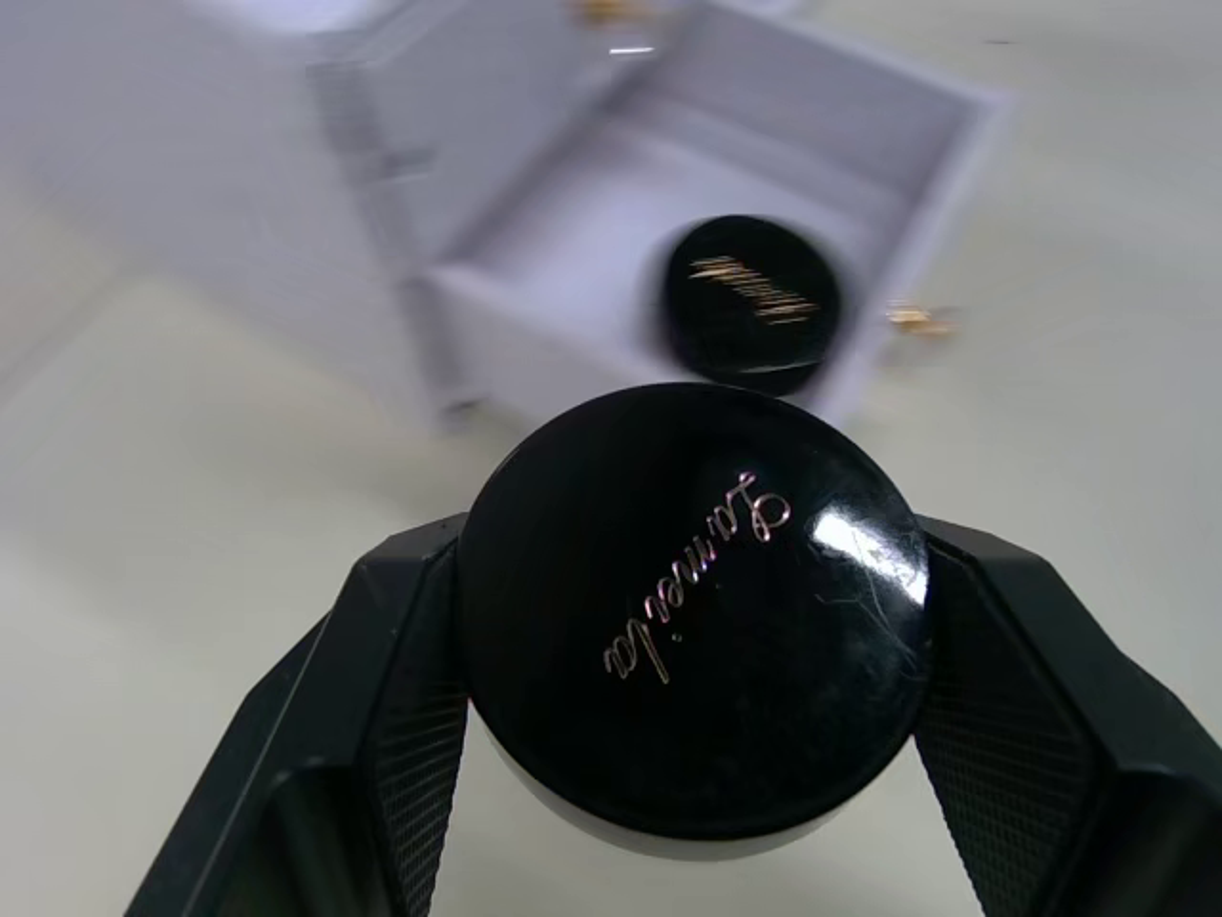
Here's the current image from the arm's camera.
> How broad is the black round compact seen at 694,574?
4.6 centimeters
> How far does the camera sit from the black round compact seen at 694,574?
7.5 centimeters
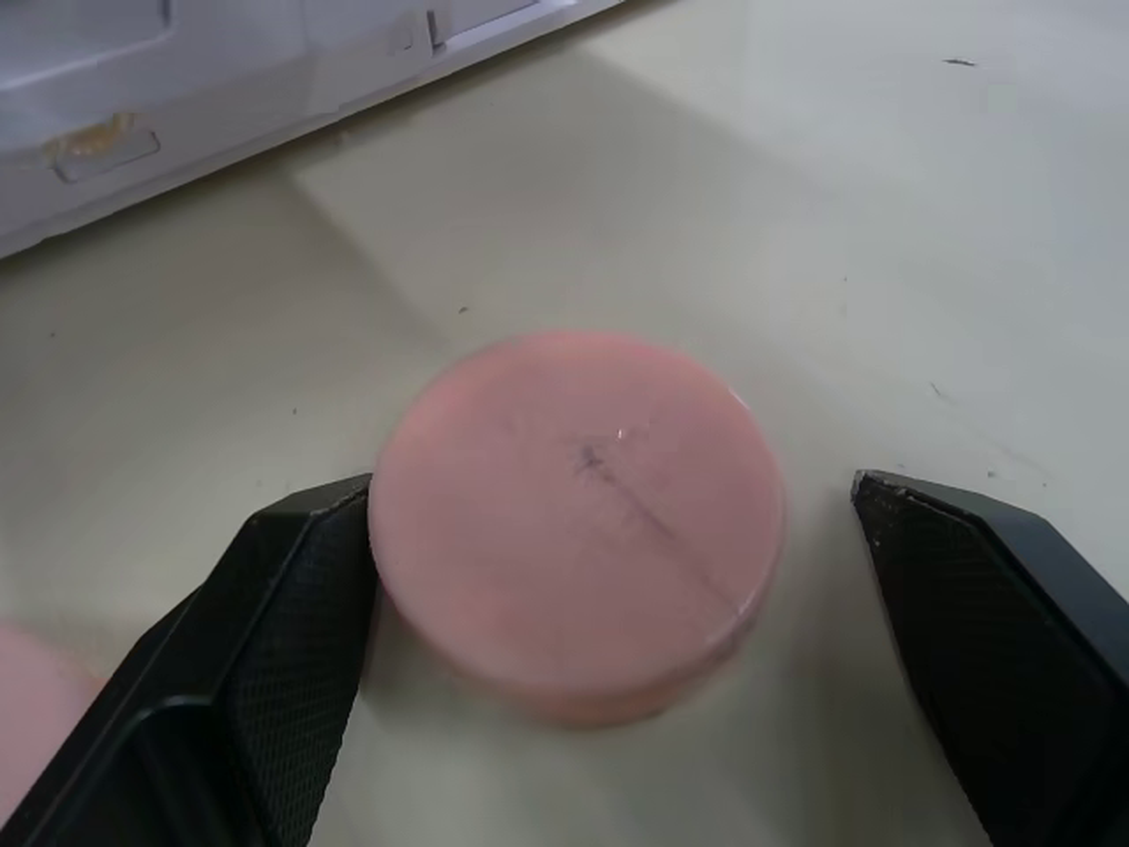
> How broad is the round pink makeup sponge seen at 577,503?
5.0 centimeters
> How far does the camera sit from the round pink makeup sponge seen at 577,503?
8.7 centimeters
